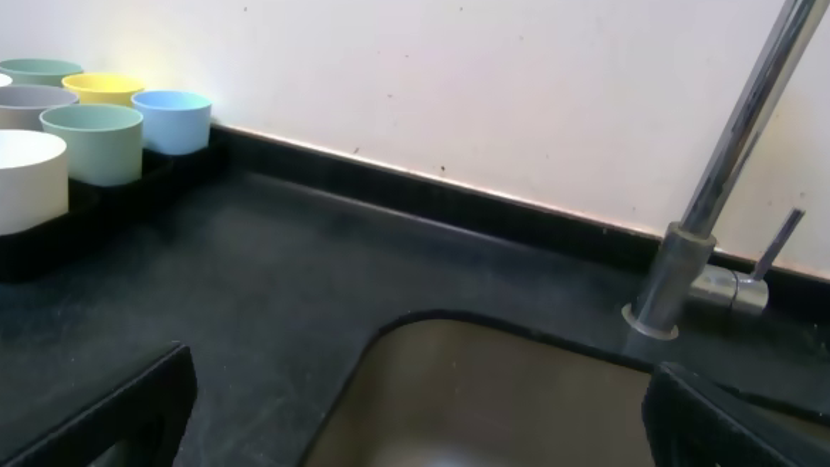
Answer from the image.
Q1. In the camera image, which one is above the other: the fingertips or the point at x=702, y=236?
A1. the point at x=702, y=236

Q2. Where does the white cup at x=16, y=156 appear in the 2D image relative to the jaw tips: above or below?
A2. above

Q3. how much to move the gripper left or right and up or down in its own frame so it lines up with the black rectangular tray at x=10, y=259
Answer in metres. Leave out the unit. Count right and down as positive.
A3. -0.290, 0.103

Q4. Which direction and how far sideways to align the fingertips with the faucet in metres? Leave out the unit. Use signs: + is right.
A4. 0.212

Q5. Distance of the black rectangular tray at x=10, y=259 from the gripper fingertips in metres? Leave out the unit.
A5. 0.364

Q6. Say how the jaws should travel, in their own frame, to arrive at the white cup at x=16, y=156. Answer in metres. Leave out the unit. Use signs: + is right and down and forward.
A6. -0.300, 0.045, 0.243

